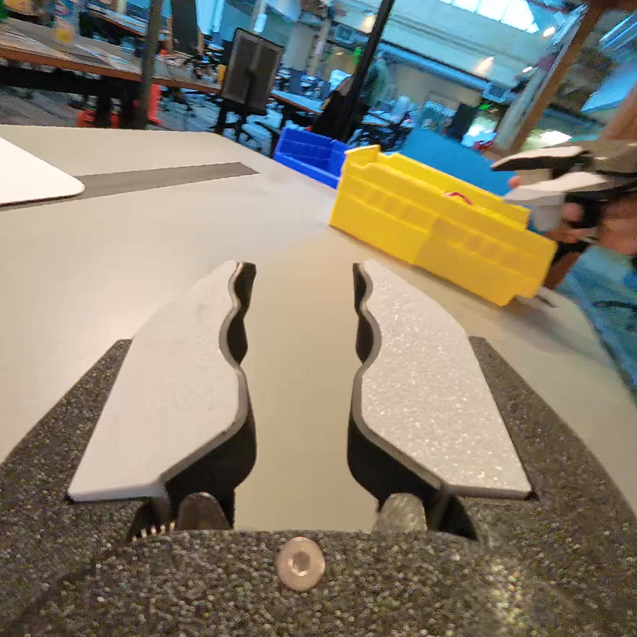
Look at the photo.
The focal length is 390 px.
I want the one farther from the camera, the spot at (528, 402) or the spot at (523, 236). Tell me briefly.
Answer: The spot at (523, 236) is the more distant one.
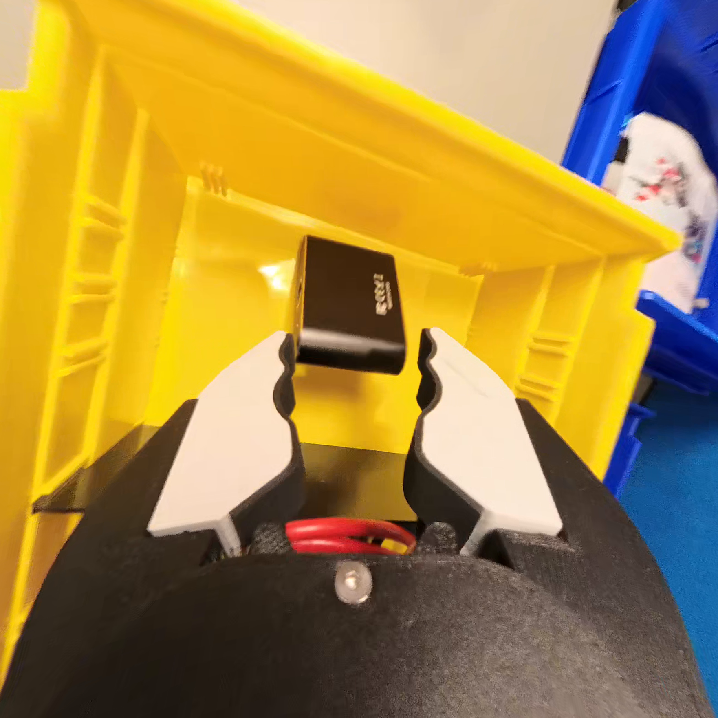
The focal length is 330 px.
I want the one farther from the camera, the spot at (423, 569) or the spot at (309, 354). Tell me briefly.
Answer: The spot at (309, 354) is the more distant one.
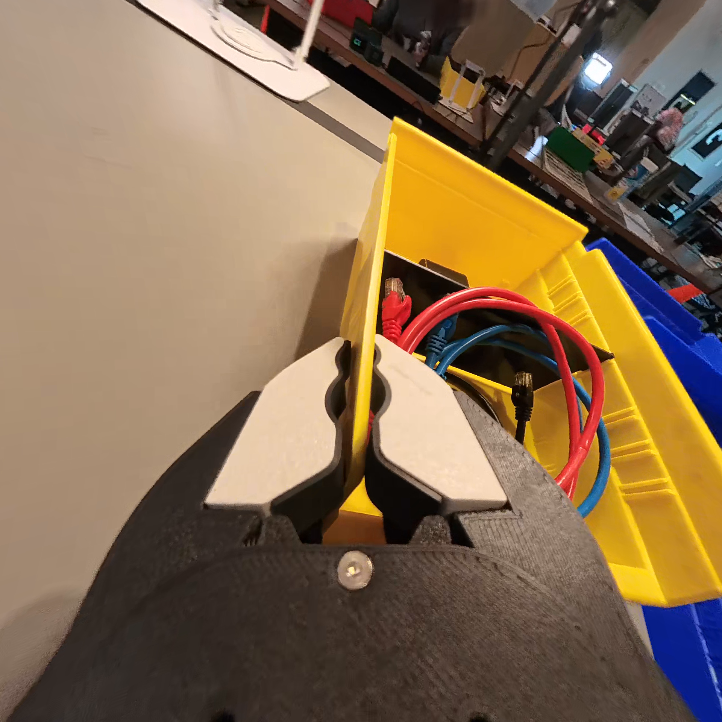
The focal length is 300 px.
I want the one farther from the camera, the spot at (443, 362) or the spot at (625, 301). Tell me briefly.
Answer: The spot at (625, 301) is the more distant one.
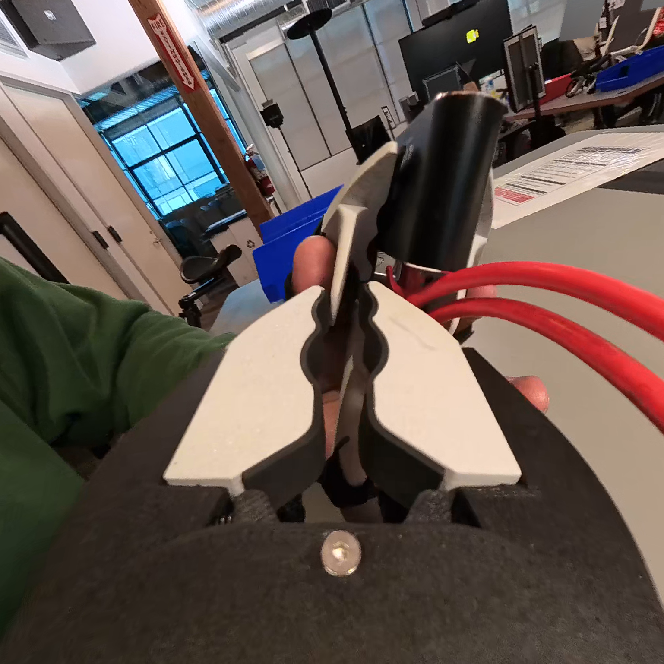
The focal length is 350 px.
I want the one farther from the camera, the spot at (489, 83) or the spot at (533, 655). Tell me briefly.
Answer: The spot at (489, 83) is the more distant one.
